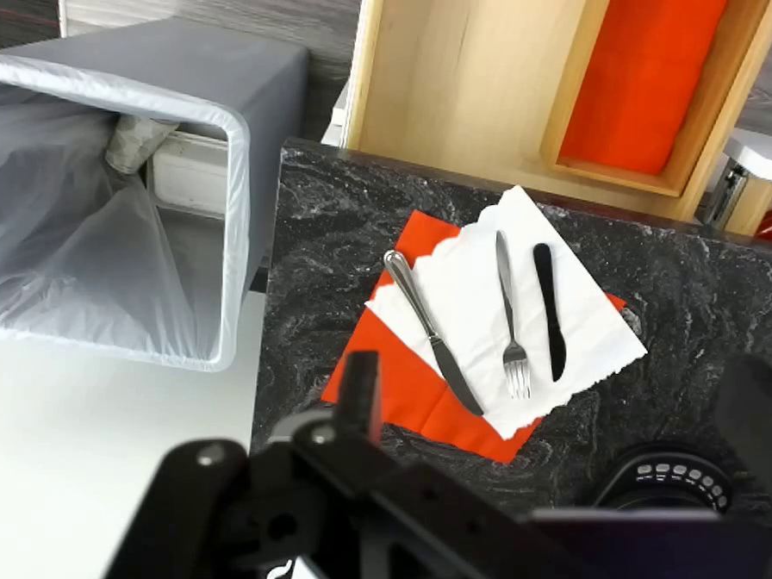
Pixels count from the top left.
Q: From the camera's viewpoint, would 'go right of the silver knife @ x=398, y=270' be a good hint for finding the cutlery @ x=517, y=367?
A: yes
Q: If you stood behind the camera looking the way it points, which hand would be on the side of the dark-handled knife @ x=544, y=259: right or left?
A: right
Q: If fog creeps into the image from the top edge, which of the dark-handled knife @ x=544, y=259 or the cutlery is swallowed first?
A: the dark-handled knife
Q: To narrow the gap between the silver knife @ x=398, y=270 and the cutlery by nudging only the cutlery, which side of the cutlery do you touch, right or left, in the camera's view?
A: right
